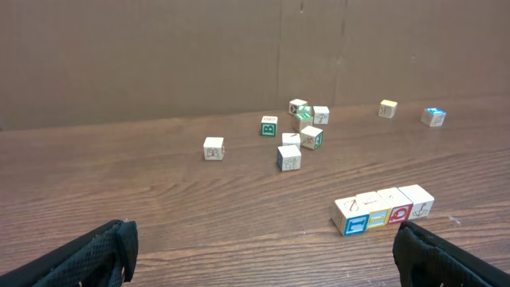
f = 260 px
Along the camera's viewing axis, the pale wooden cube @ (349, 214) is 0.30 m out.
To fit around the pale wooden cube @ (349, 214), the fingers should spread 0.04 m.
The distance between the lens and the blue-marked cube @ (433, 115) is 0.54 m.
